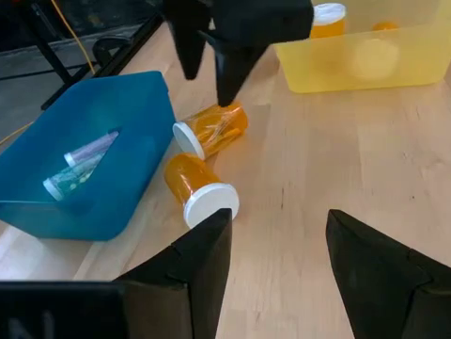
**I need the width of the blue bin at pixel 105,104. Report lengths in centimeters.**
My estimate is 19 centimeters.

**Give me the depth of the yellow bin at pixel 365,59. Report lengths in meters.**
Around 0.32 meters.

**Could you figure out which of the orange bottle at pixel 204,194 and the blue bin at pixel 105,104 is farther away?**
The blue bin is the farther one.

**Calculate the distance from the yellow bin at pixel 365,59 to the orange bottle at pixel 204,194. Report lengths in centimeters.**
Around 22 centimeters, point to point.

